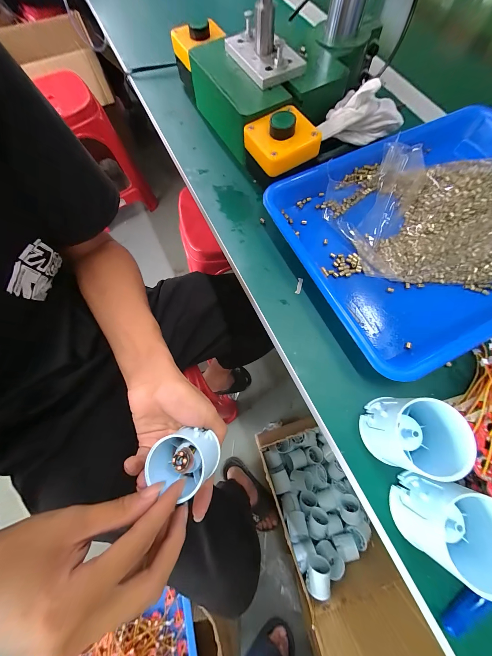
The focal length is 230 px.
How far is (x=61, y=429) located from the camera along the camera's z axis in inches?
12.28

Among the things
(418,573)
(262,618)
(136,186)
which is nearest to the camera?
(418,573)

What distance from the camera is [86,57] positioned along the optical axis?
1.11 m

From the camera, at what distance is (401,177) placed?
27.5 centimetres

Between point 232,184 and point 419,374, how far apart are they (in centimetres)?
30.6

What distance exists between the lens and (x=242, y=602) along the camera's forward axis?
33.3 cm

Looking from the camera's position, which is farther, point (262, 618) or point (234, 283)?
point (262, 618)

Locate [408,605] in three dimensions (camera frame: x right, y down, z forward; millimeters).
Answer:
(341, 582, 472)

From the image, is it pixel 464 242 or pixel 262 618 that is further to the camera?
pixel 262 618

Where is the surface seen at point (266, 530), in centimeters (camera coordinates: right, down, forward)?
(7.0, 67.2, 74.9)

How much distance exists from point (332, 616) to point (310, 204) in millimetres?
803

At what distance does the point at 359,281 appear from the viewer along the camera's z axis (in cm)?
24.4

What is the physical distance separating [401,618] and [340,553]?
149 millimetres

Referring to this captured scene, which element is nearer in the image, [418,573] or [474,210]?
[418,573]

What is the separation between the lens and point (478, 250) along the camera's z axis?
0.793 ft

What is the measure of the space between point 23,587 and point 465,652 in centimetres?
27.8

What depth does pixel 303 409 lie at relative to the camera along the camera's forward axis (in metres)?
0.87

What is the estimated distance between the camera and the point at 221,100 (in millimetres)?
281

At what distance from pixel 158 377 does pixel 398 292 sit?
265 mm

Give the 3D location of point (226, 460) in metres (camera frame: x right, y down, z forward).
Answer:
(-0.070, 0.487, 0.830)

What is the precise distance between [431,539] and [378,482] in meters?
0.04

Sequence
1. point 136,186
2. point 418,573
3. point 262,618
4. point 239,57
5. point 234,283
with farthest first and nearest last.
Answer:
point 136,186
point 262,618
point 234,283
point 239,57
point 418,573

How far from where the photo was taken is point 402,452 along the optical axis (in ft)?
0.59
